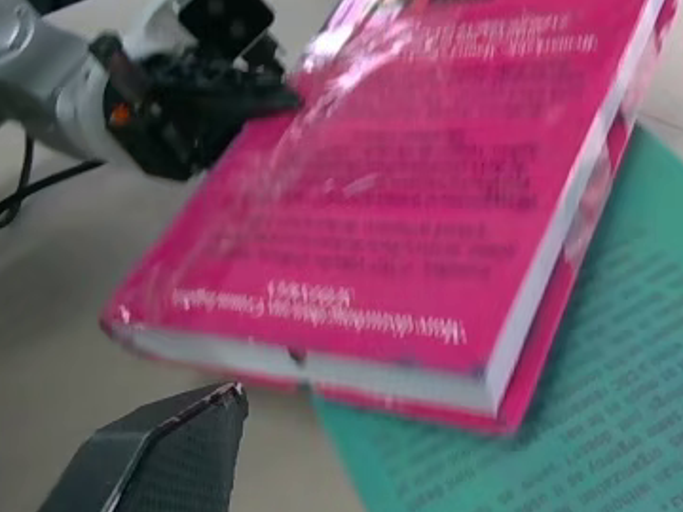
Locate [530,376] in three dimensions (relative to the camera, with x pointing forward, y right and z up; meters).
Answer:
(0.238, 0.062, -0.039)

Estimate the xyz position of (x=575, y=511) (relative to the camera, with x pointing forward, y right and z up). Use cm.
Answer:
(21.7, 7.2, -7.8)

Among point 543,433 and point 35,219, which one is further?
point 35,219

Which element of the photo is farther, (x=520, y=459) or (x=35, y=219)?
(x=35, y=219)

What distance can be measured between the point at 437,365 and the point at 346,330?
3.8cm

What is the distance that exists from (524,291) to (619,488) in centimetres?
6.9

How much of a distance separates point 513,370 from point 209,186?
168mm

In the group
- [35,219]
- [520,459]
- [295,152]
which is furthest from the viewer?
[35,219]

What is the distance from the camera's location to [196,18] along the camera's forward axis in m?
0.39

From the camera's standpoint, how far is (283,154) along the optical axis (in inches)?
13.41

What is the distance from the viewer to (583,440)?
0.24m

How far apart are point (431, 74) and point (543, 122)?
7.2cm

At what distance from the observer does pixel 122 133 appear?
0.37 metres

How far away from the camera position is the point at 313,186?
12.42 inches

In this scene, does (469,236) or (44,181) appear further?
(44,181)

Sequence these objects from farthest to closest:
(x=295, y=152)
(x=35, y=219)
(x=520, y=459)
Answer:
(x=35, y=219) → (x=295, y=152) → (x=520, y=459)

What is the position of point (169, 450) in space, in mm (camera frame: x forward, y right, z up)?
(78, -18, -20)

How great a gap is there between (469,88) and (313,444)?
16.3cm

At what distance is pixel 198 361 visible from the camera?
11.84 inches

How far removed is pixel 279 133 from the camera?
0.35 meters

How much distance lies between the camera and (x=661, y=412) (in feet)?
0.78

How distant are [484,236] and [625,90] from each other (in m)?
0.10

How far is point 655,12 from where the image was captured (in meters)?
0.33
